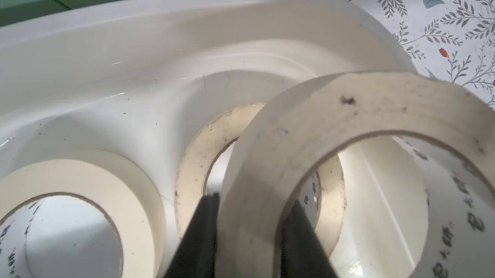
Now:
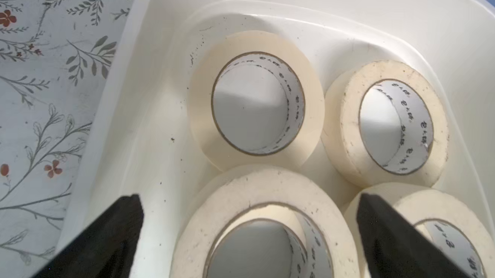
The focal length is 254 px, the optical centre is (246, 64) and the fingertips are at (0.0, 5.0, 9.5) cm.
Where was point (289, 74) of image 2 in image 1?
[92, 203]
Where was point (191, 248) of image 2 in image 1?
out of view
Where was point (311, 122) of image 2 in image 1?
[134, 259]
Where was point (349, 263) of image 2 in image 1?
out of view
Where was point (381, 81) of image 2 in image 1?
[228, 145]
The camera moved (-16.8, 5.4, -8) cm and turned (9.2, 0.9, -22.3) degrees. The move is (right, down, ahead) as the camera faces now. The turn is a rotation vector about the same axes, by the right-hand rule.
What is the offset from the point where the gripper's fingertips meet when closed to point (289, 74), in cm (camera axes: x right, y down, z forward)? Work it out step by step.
Match in image 1: (92, 203)
Lens distortion: small
With the camera's turn undone = (92, 203) rotated by (-9.2, -0.9, 22.3) degrees = (19, 182)
Disparity in x = 19 - 289 = -270 px
Pixels from centre = 19 - 246 = -227 px
Depth = (focal length · move right - pixels from centre · move ahead) / disparity = (254 · (-16.8) - (-227) · (-8)) / (-270) = (-4267.2 - 1816) / (-270) = -6083.2 / (-270) = 22.5 cm
Right of the camera = (x - centre x) · depth / focal length = (289 - 246) · 22.5 / 254 = 3.8 cm
Down from the camera = (y - centre y) · depth / focal length = (74 - 64) · 22.5 / 254 = 0.9 cm
Offset = (right, down, depth) - fingertips = (3.8, 0.9, 22.5) - (0.0, 5.0, 9.5) = (3.8, -4.1, 13.0) cm
Between the fingers? no
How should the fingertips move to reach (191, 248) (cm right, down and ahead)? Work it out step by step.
Match in image 1: out of view, so can't triangulate
Depth ≈ 14.4 cm
Right of the camera ≈ -3.1 cm
Down from the camera ≈ 9.8 cm
Offset = (right, down, depth) - fingertips = (-3.1, 9.8, 14.4) - (0.0, 5.0, 9.5) = (-3.1, 4.8, 4.9) cm
Between the fingers? no
